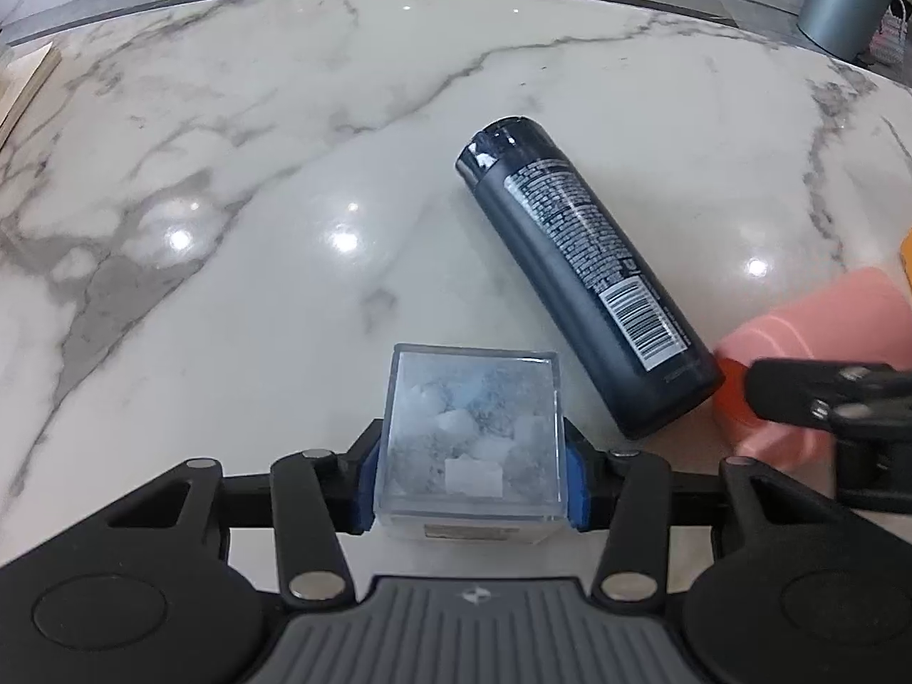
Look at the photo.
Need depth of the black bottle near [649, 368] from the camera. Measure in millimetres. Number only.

156

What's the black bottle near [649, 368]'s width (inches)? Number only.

1.5

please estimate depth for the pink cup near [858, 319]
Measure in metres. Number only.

0.144

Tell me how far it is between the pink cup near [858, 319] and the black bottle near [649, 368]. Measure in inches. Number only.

3.0

